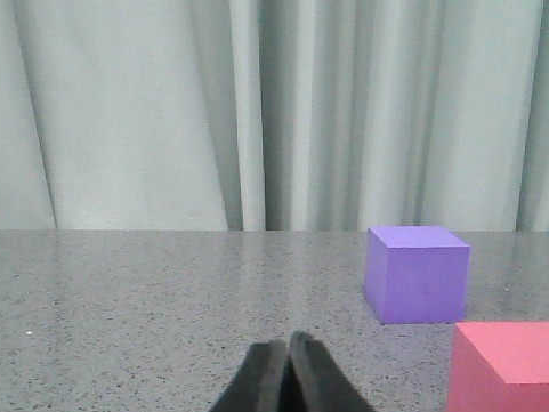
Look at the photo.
Q: How far is the pink-red cube at (541, 409) from me, looking through this camera (inches)? Number only.
A: 8.9
Q: please estimate depth for the purple cube at (416, 272)
Give it in inches. Number only.
A: 16.0
Q: Tell me if the purple cube at (416, 272) is wider than 4 inches.
A: no
Q: how far is it the purple cube at (416, 272) to the pink-red cube at (541, 409)
Give it in inches. Number only.
A: 7.3
